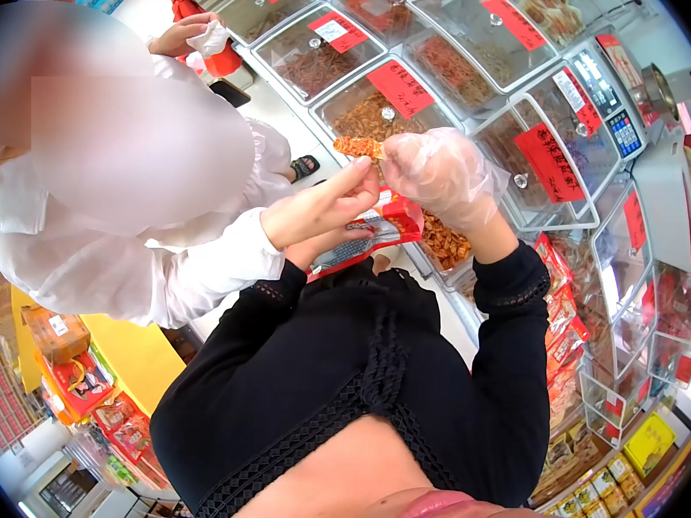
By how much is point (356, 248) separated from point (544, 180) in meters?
0.41

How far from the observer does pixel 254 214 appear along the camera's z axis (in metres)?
0.26

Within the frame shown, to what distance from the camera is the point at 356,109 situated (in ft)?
2.32

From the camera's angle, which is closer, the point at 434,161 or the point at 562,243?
the point at 434,161

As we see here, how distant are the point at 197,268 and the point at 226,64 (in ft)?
3.37

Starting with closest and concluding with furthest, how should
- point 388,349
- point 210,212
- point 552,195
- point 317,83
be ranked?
point 388,349
point 210,212
point 552,195
point 317,83

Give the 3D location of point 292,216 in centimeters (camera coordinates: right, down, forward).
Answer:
(-4.6, -3.7, 23.0)

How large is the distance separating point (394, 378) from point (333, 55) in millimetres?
917

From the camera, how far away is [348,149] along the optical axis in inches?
9.69

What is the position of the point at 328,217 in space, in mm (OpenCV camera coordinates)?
(-15, -38, 239)

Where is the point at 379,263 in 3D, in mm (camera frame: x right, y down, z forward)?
(157, 22, 1217)

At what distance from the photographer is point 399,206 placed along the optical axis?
38.5cm

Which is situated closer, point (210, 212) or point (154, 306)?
point (154, 306)

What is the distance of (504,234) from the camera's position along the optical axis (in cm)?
25.7

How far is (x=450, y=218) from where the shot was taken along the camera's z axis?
254 mm

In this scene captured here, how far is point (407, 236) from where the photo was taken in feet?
1.39

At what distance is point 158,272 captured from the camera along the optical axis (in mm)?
249

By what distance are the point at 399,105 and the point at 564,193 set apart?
17.01 inches

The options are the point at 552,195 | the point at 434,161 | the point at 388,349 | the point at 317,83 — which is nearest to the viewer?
the point at 434,161

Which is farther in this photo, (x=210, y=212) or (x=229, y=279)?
(x=210, y=212)

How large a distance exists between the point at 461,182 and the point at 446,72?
54.6 cm

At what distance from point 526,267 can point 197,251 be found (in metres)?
0.38

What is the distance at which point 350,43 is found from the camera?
0.55 m
